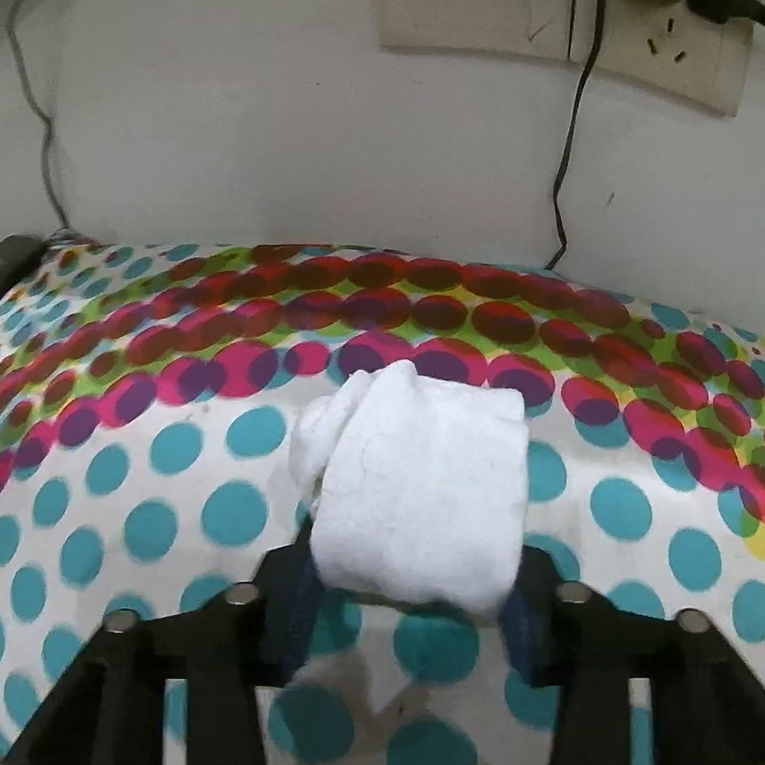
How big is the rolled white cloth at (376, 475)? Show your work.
Actual size ≈ 6.1 cm
Endpoints: (289, 461), (528, 502)
Size in pixels = sqrt((528 - 289)^2 + (502 - 461)^2) = 242 px
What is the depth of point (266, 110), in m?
0.177
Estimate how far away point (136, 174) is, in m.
0.217
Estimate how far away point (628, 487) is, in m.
0.134
